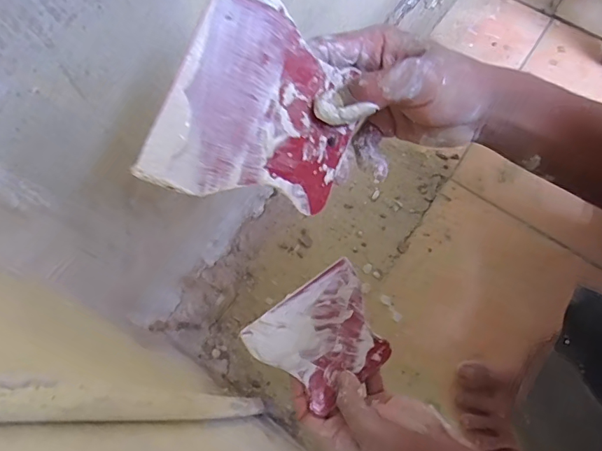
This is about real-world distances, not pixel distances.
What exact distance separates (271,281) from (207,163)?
16.87 inches

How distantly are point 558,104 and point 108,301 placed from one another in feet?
1.538

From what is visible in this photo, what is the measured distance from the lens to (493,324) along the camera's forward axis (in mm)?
616

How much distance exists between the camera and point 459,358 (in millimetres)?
614

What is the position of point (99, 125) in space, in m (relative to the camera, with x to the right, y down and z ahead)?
(-0.151, -0.078, 0.367)

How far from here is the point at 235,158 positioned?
262 millimetres

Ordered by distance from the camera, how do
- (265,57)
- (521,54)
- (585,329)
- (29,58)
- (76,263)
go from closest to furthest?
(585,329)
(265,57)
(29,58)
(76,263)
(521,54)

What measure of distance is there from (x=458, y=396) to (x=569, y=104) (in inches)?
16.71

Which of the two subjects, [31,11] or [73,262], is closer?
[31,11]

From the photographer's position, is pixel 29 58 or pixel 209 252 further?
pixel 209 252

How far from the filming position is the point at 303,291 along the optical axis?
0.465 metres

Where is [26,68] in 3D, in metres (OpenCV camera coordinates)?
(-0.164, -0.097, 0.296)

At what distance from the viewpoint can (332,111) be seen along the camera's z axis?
0.268 m

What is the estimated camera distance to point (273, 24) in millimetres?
257

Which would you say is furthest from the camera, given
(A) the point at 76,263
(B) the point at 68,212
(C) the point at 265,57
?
(A) the point at 76,263

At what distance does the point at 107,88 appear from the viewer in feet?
1.157

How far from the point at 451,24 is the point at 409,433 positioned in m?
0.682

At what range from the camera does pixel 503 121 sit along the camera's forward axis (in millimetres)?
299

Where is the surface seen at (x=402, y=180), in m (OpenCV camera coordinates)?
(0.160, -0.070, 0.693)

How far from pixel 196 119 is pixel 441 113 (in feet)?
0.475

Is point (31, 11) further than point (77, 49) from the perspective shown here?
No

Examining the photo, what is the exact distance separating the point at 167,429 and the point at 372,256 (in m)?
0.412

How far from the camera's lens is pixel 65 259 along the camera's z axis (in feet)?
1.388
